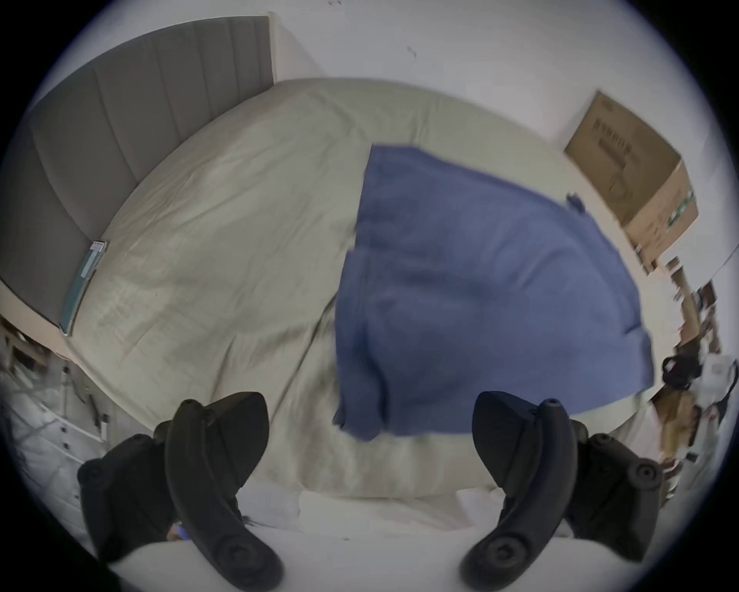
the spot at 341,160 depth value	0.269 m
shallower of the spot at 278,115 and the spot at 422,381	the spot at 422,381
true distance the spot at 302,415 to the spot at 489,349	0.169 m
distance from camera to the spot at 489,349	0.180 m
